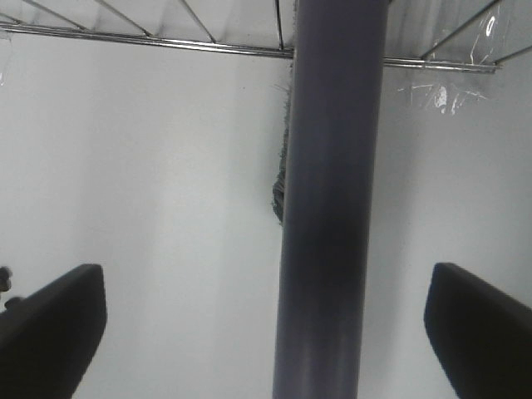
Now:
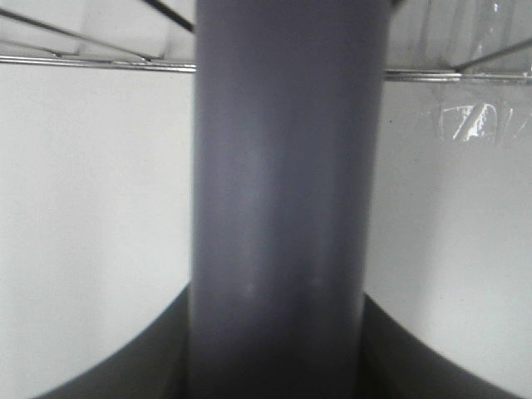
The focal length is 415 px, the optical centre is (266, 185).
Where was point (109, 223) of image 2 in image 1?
[167, 163]
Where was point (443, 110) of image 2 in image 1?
[412, 87]
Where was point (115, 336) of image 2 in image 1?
[162, 255]
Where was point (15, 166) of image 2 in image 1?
[97, 118]
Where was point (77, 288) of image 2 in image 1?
[135, 216]
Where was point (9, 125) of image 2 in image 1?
[97, 85]
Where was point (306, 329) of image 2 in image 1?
moved
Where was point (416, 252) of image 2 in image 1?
[391, 188]
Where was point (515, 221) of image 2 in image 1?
[458, 166]
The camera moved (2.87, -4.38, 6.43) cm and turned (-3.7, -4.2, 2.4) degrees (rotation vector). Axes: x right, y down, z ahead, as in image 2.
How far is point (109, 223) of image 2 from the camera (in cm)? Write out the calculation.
Same point in image 1: (167, 163)
Lens distortion: small
With the camera's turn undone = (167, 163) rotated by (3.7, 4.2, -2.4) degrees = (197, 140)
Shift in x = 197 − 109 = 88 px
Pixels from centre = 197 − 266 = -69 px
Depth = (focal length × move right − pixels from centre × move ahead) ÷ shift = (415 × 2.87 − (-69) × 6.43) ÷ 88 = (1191.05 − (-443.67)) ÷ 88 = 1634.72 ÷ 88 = 18.6 cm
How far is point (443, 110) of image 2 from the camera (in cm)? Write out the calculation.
Same point in image 1: (412, 87)
Lens distortion: small
With the camera's turn undone = (412, 87) rotated by (3.7, 4.2, -2.4) degrees = (445, 48)
Shift in y = 48 − 110 = -62 px
Pixels from centre = 48 − 185 = -137 px
Depth = (focal length × move down − pixels from centre × move ahead) ÷ shift = (415 × (-4.38) − (-137) × 6.43) ÷ (-62) = (-1817.7 − (-880.91)) ÷ (-62) = -936.79 ÷ (-62) = 15.1 cm
